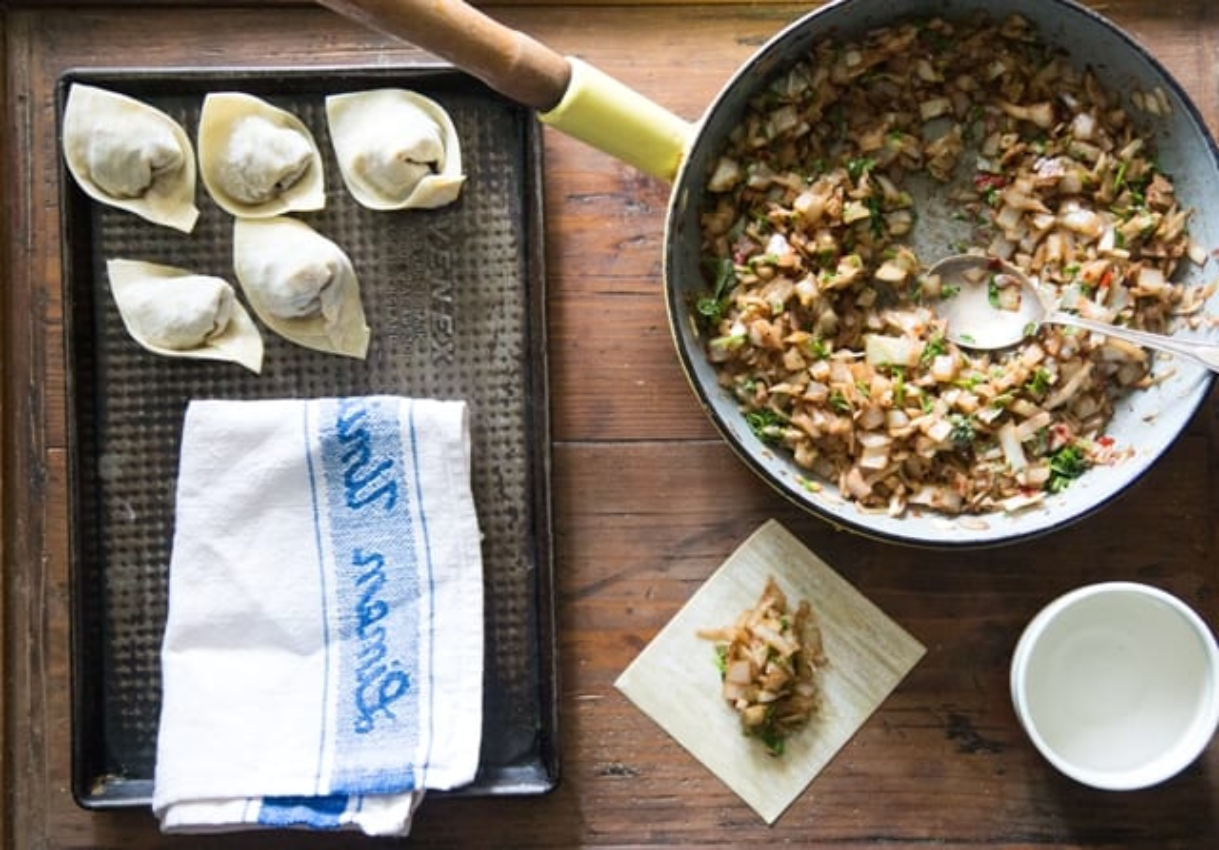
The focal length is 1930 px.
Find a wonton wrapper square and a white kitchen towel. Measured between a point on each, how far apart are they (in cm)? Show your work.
Wonton wrapper square: pixel (696, 673), depth ≈ 98.3 cm
White kitchen towel: pixel (320, 614), depth ≈ 96.2 cm
Offset across the image ≈ 19.1 cm
Depth offset = 98.3 − 96.2 = 2.1 cm
Total distance = √(offset across the image² + depth offset²) = √(19.1² + 2.1²) = 19.2 cm
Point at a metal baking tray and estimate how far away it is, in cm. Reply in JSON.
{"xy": [418, 347], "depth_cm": 96.9}
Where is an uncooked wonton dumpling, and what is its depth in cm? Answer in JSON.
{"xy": [183, 313], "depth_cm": 94.4}
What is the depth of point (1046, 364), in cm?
95.2
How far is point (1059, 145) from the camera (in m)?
0.956
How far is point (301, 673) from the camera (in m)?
0.959
